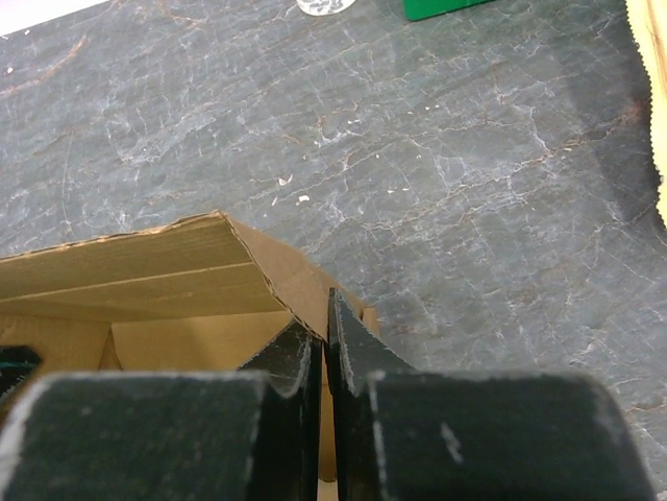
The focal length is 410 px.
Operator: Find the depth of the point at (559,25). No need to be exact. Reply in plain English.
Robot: In this image, the depth of the point at (559,25) is roughly 31 cm.
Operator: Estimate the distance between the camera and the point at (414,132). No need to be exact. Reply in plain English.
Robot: In this image, the depth of the point at (414,132) is roughly 30 cm.
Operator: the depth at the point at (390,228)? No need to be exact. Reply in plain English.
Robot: The depth of the point at (390,228) is 28 cm.
